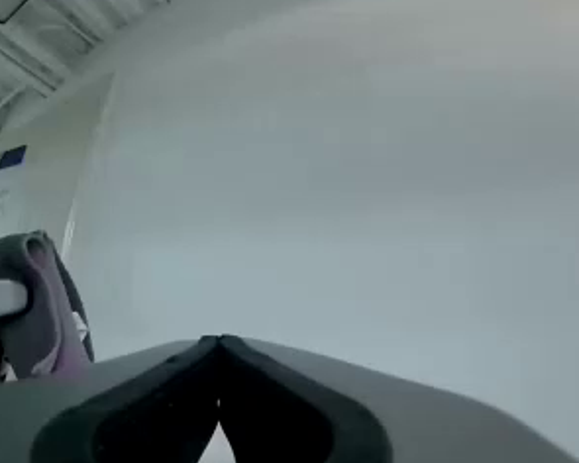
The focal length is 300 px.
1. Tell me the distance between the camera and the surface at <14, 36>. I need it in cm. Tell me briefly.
About 84.7 cm from the camera.
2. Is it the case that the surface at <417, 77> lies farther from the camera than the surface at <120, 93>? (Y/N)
N
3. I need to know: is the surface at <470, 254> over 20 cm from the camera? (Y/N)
Y
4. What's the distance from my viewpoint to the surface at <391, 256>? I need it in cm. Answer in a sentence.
The surface at <391, 256> sits about 58.9 cm away.
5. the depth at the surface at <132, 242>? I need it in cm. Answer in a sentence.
It's roughly 75.7 cm from the lens.
